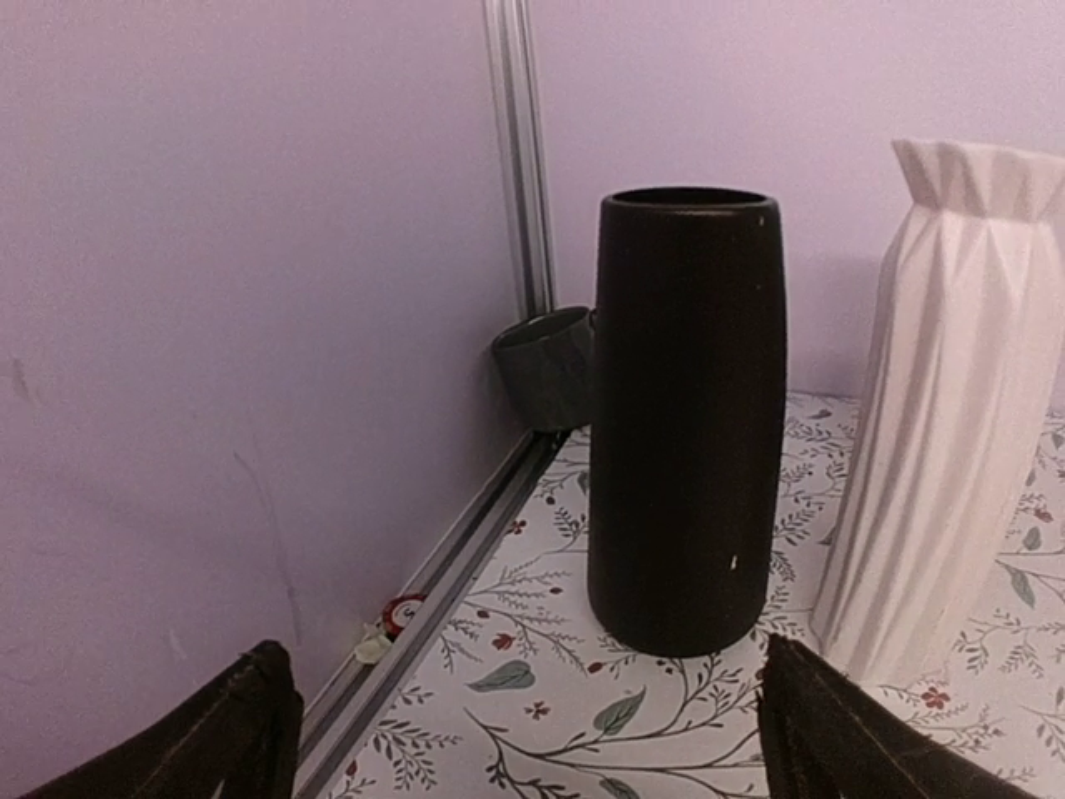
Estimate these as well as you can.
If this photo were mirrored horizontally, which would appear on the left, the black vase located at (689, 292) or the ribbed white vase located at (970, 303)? The ribbed white vase
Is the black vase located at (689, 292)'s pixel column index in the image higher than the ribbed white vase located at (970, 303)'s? No
